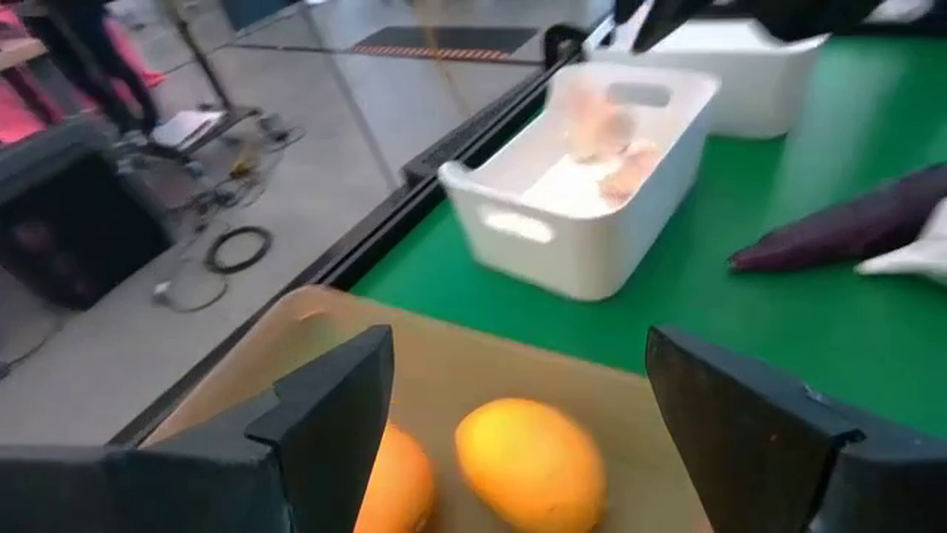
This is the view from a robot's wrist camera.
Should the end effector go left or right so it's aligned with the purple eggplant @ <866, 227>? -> right
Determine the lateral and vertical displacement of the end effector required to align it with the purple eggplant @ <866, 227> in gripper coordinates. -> right by 23.6 cm / down by 2.1 cm
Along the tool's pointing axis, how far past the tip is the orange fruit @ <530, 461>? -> 7.5 cm
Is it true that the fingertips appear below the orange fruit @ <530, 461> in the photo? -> no
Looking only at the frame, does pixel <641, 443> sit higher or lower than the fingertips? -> lower
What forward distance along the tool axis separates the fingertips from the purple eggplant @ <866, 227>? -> 19.8 cm
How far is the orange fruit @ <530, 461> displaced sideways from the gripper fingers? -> right by 1.3 cm
